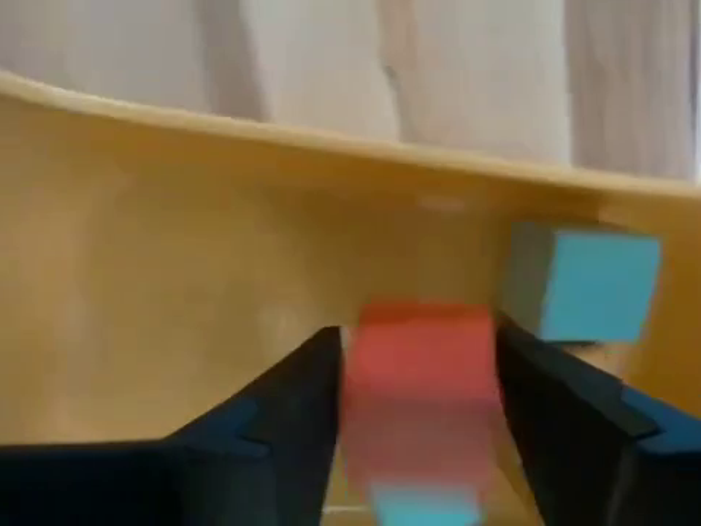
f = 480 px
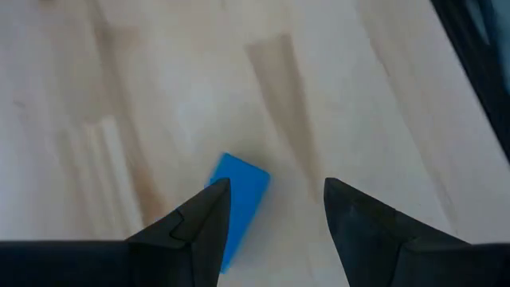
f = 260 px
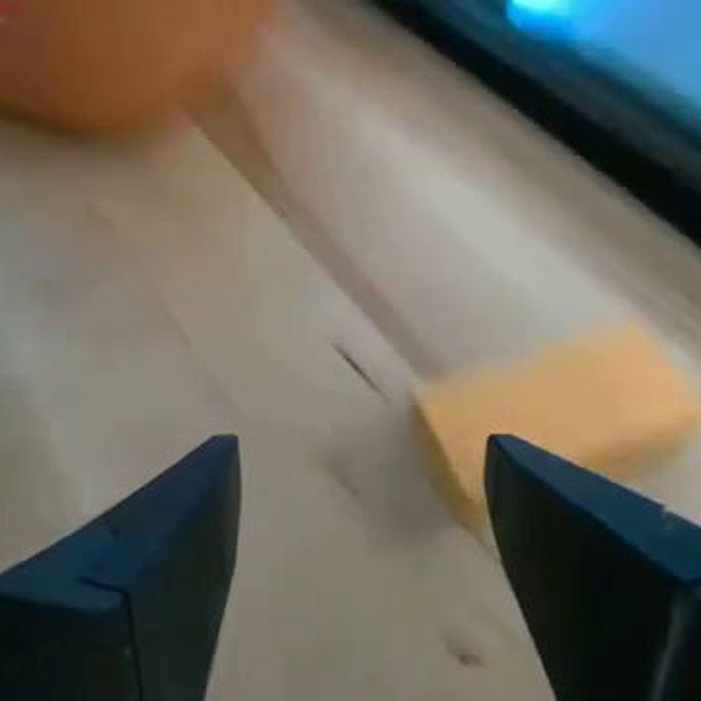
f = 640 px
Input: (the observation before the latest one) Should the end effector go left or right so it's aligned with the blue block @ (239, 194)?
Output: left
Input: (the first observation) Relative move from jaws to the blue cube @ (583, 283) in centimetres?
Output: right 4.2, up 0.8, forward 1.8
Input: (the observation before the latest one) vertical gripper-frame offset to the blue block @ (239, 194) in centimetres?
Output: down 2.1
